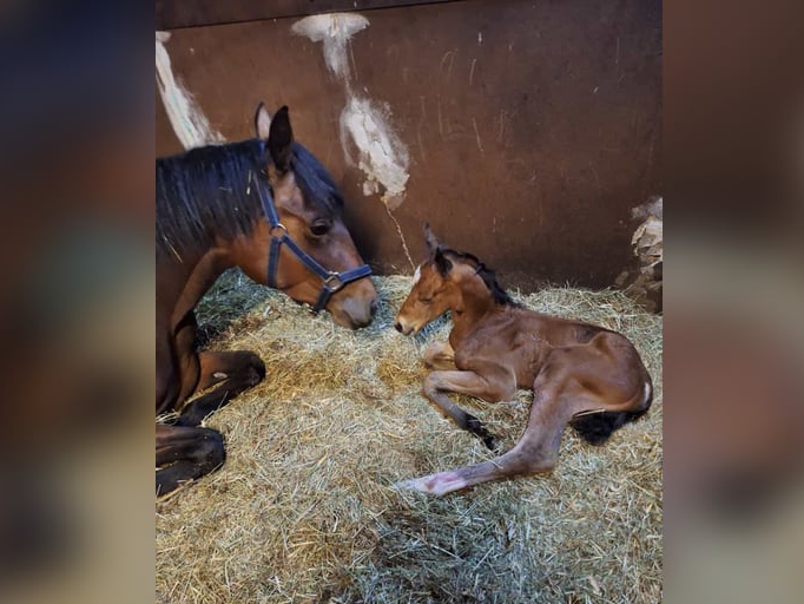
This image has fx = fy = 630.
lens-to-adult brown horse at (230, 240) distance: 2.1 m
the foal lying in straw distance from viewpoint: 2.1 m
